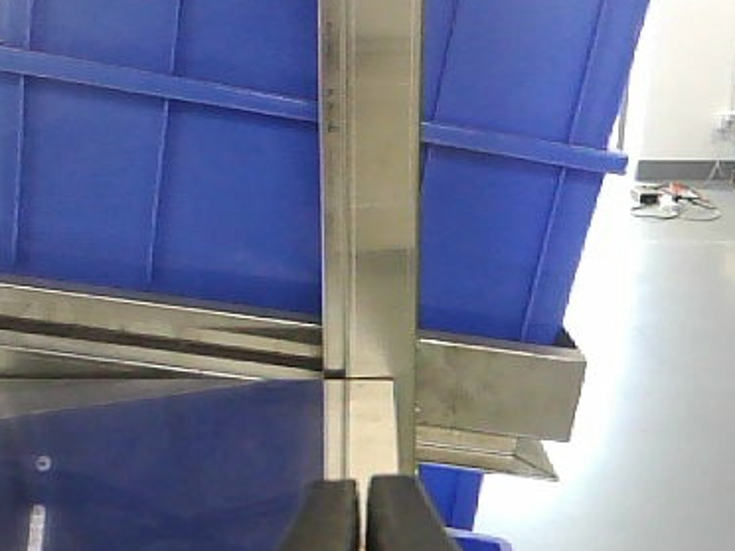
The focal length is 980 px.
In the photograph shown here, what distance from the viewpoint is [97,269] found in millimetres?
726

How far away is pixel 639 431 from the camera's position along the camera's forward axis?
2.219m

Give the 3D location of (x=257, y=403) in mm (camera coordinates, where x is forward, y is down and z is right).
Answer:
(609, 80, -68)

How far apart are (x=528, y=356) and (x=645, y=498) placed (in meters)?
1.367

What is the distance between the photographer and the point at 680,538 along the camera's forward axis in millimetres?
1805

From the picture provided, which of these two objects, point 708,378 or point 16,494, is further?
point 708,378

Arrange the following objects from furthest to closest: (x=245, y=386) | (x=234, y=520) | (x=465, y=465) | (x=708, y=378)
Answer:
1. (x=708, y=378)
2. (x=465, y=465)
3. (x=245, y=386)
4. (x=234, y=520)

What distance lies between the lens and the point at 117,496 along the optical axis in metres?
0.498

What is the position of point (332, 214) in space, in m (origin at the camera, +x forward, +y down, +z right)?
(0.625, -0.039, -0.022)

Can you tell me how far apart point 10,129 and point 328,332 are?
10.66 inches

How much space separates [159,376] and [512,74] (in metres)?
0.318

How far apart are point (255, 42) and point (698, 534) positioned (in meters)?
1.477

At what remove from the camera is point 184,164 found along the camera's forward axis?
27.70 inches

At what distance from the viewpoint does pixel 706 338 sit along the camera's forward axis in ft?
9.067

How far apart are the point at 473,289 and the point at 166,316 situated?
22.4 centimetres

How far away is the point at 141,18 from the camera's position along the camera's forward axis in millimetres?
675

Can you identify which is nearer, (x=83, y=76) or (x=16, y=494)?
(x=16, y=494)

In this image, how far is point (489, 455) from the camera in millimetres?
737

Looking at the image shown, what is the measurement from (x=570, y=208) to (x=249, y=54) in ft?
0.826

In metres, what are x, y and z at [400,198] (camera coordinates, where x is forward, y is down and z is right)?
(0.613, -0.048, 0.021)

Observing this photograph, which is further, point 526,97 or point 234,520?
point 526,97

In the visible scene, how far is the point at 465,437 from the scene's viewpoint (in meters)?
0.727

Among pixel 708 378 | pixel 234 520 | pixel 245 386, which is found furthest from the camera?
pixel 708 378
